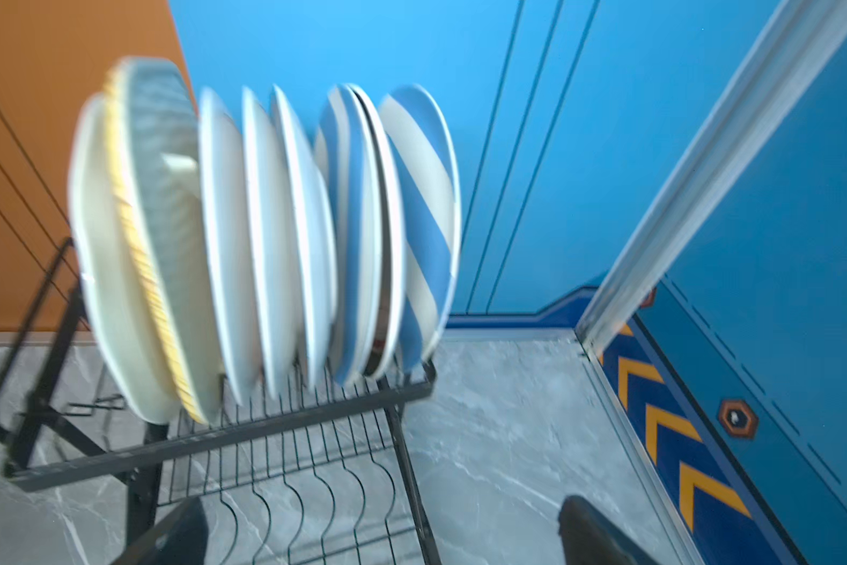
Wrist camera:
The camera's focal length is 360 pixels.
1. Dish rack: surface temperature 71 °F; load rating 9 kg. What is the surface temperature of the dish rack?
71 °F
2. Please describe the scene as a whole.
A dark wire rack holding a row of plates stands on a grey, marble-patterned surface. Some of the plates are plain and pale, while others have blue and white stripes. Behind and beside the rack are blue and orange panels, and the panel on the right has yellow chevrons along its lower edge.
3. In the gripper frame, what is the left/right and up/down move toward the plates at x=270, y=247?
left by 5.3 centimetres, up by 3.2 centimetres
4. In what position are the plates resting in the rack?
The plates are standing upright on their edges.
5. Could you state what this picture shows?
The picture shows several plates in a dark metal dish rack on a grey marbled surface, with brightly coloured panels around it.
